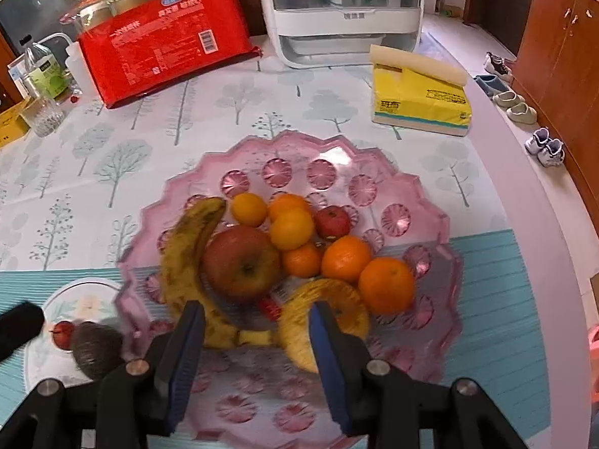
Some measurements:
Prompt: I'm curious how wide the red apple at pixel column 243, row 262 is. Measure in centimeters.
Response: 6.3 centimeters.

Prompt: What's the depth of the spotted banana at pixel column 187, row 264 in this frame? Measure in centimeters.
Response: 24.6 centimeters.

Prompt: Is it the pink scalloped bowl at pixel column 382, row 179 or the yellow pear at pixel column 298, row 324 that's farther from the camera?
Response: The pink scalloped bowl.

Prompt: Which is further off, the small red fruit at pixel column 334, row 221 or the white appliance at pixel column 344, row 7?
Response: The white appliance.

